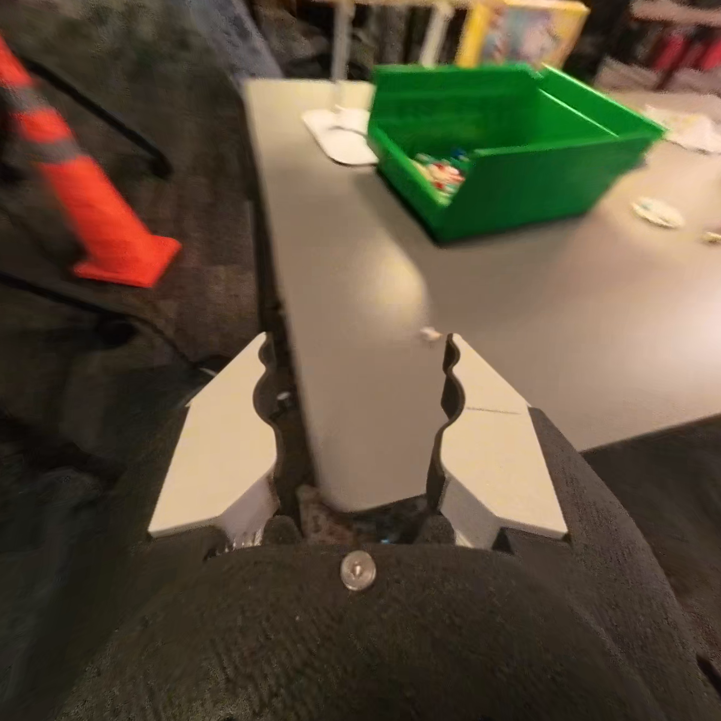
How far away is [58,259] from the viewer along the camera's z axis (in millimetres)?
1272

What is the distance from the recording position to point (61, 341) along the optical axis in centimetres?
107.3

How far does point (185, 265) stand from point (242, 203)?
51.6 centimetres

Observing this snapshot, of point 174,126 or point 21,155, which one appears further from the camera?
point 174,126

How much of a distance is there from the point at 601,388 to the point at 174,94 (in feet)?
10.325

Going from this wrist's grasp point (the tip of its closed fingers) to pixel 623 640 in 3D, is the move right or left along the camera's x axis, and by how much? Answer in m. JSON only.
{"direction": "right", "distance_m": 0.040}

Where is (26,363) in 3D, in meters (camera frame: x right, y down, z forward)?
(-1.123, 0.011, 1.017)

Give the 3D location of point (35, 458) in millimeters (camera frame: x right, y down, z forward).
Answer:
(-378, 114, 351)

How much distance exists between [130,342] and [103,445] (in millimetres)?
379

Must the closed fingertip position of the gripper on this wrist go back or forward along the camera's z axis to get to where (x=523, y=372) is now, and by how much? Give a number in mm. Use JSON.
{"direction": "forward", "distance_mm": 121}

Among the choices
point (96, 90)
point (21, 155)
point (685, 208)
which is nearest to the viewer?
point (685, 208)

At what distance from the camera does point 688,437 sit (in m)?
1.120

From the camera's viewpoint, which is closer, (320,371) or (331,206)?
(320,371)

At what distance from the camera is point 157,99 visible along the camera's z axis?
2.119 m

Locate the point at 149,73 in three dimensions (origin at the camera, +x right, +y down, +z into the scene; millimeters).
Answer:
(-1622, -2205, 2326)

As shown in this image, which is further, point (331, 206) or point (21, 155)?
point (21, 155)

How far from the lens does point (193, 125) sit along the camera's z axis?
1984 mm

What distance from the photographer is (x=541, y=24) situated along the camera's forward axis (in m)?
0.503

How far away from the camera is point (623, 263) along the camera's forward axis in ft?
1.238

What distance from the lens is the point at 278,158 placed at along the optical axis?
1.396ft

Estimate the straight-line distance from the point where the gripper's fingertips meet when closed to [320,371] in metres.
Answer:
0.109

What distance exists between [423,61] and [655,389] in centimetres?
54.1

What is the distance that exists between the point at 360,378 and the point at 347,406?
1.12 inches

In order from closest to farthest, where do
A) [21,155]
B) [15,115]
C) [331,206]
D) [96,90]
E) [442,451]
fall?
1. [442,451]
2. [331,206]
3. [15,115]
4. [21,155]
5. [96,90]

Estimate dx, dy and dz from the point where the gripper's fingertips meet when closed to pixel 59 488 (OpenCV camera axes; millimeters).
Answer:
(-831, 367, 682)

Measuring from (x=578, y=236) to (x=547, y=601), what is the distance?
0.482m

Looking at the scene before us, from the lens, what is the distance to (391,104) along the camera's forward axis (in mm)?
392
